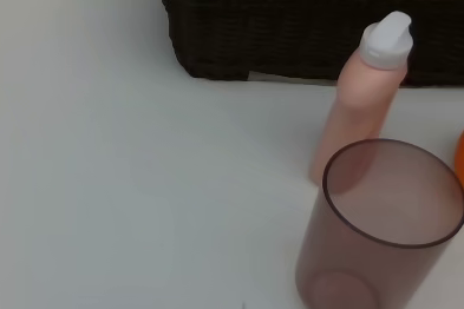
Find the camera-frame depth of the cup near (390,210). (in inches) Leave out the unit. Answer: 15.0
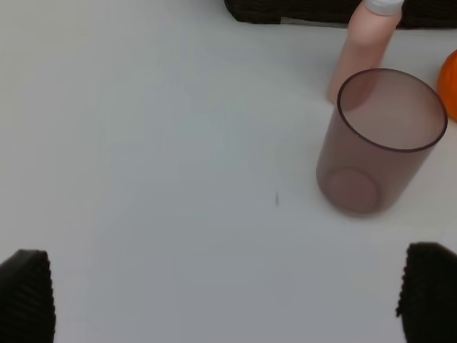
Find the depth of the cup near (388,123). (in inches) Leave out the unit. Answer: 14.9
